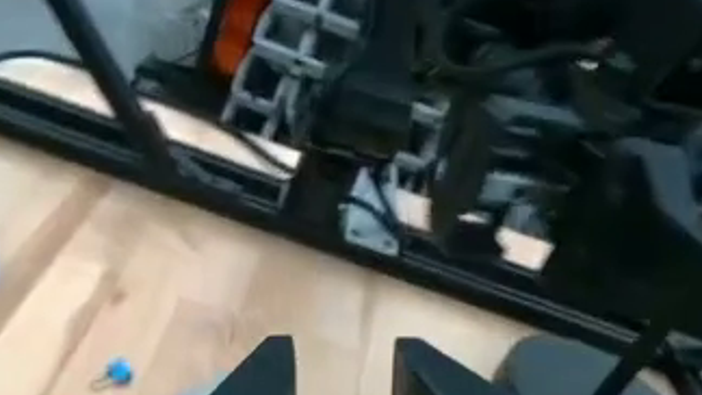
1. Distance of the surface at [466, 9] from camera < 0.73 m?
yes
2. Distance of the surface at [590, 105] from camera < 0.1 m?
no
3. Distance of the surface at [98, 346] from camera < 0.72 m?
yes
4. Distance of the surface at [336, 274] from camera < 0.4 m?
no
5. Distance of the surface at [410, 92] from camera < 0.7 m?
yes
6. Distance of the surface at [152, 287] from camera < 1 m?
yes
